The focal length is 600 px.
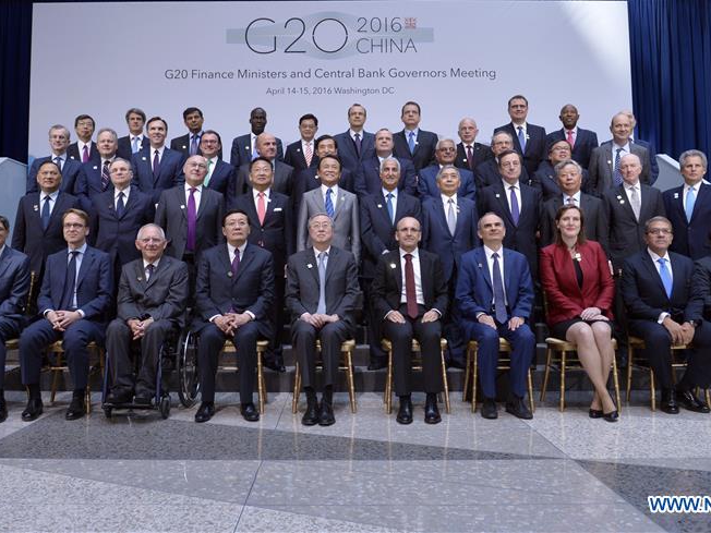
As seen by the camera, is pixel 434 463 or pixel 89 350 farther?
pixel 89 350

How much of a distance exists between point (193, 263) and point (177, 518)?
2.66m

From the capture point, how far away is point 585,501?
214cm

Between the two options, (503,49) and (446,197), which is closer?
(446,197)

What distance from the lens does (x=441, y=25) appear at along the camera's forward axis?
6.84 meters

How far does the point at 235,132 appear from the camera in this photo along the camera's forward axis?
22.1 feet

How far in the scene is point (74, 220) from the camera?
381cm

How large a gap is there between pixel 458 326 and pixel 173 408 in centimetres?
192

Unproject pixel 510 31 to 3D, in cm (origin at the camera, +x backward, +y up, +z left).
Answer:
(-684, 267, -176)

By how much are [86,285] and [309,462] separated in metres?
2.09

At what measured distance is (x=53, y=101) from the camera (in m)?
6.76

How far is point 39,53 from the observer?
680 centimetres

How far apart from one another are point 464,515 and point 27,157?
7114 mm

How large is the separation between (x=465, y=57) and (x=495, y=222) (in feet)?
11.8

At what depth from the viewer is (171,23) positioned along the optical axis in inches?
268

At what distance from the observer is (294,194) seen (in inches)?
194

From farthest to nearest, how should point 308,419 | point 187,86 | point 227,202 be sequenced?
point 187,86
point 227,202
point 308,419

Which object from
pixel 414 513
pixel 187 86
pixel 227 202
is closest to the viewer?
pixel 414 513

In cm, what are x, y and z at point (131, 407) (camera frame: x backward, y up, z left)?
(-327, -79, 125)

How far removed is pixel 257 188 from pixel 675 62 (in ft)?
19.1

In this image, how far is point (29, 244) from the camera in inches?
173

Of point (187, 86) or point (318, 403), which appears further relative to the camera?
point (187, 86)

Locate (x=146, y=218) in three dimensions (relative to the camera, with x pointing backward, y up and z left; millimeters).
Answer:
(-4500, 368, 1602)
